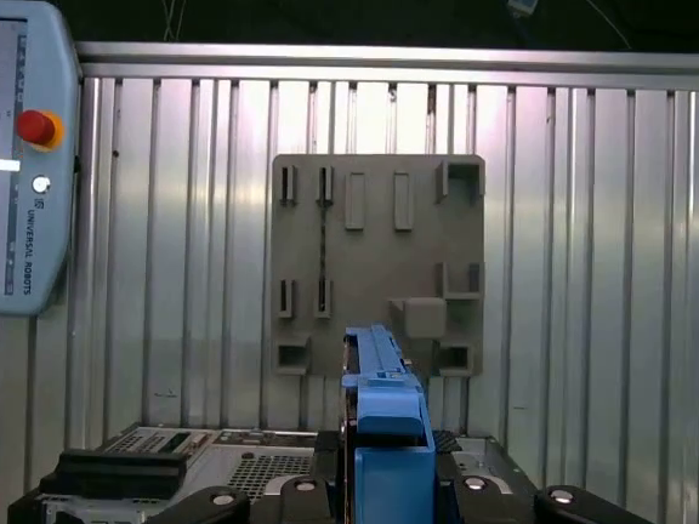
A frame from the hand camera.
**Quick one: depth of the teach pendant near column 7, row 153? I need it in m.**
0.456

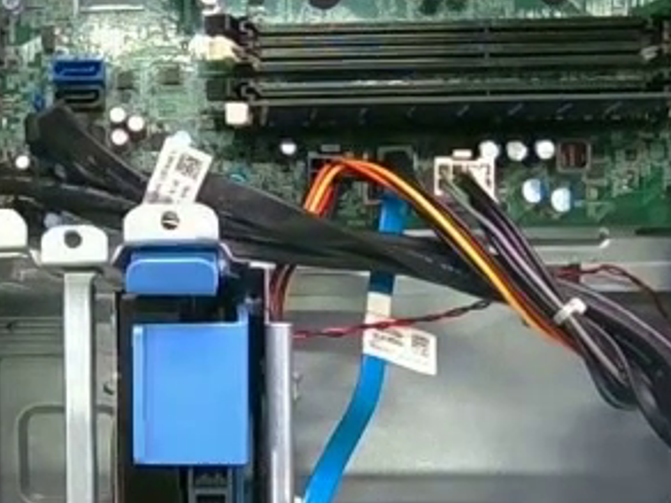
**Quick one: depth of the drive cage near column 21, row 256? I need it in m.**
0.164

